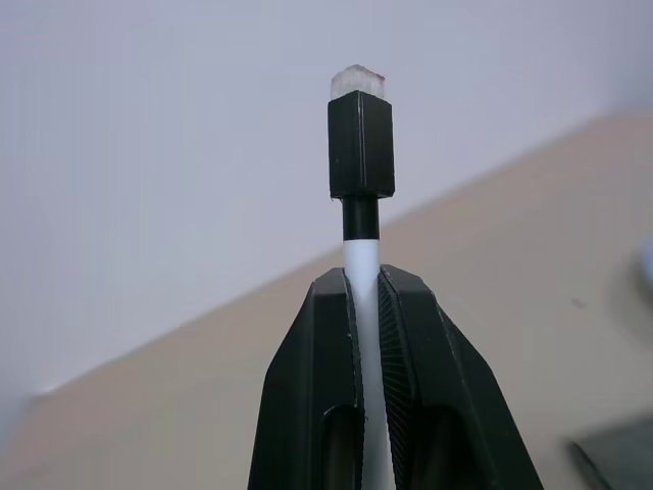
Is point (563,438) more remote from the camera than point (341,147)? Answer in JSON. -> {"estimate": true}
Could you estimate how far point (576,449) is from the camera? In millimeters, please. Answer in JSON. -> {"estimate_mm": 254}
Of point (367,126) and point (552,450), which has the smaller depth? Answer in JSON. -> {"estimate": "point (367,126)"}
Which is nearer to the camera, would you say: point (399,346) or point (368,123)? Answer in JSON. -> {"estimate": "point (399,346)"}
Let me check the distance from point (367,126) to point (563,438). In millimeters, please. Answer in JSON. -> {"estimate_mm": 272}
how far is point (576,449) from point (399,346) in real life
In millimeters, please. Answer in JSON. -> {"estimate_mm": 263}
